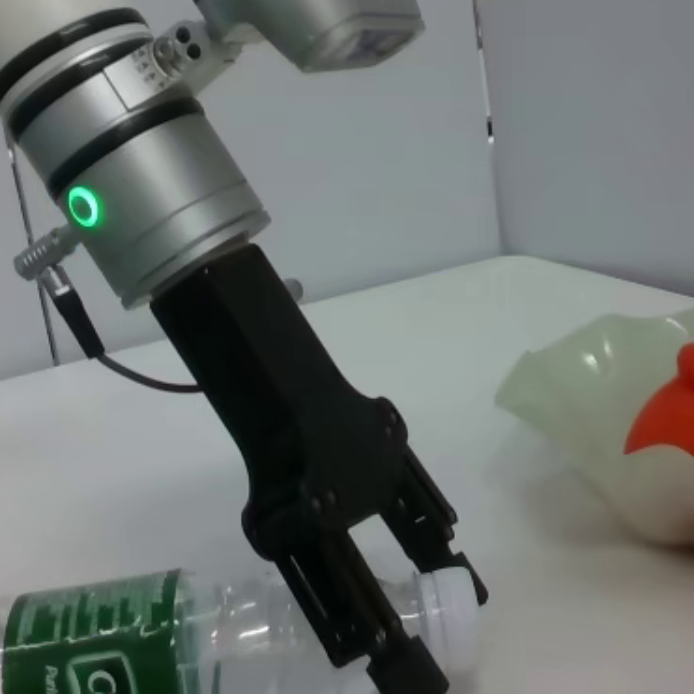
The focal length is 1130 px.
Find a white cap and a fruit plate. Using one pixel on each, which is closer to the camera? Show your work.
White cap: at (448, 590), depth ~ 39.2 cm
Fruit plate: at (580, 390), depth ~ 55.4 cm
Comparison: 39.2 < 55.4
Answer: white cap
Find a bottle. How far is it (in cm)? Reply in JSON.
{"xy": [268, 646], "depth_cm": 38.0}
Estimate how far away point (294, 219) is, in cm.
92.7
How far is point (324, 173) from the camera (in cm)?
93.3
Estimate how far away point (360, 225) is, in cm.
95.3
